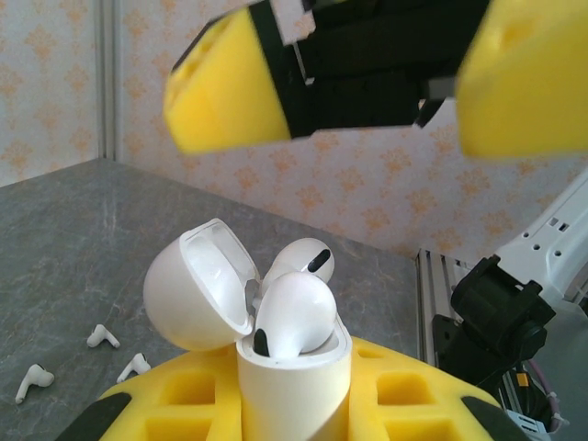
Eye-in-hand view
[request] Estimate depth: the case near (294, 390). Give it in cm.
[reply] 5.7
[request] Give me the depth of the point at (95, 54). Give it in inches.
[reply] 28.9
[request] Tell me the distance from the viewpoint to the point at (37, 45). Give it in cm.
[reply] 61.9
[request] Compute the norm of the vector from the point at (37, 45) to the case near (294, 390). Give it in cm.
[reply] 78.5
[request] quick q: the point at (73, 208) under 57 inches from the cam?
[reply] yep
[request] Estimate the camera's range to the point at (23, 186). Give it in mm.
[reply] 621
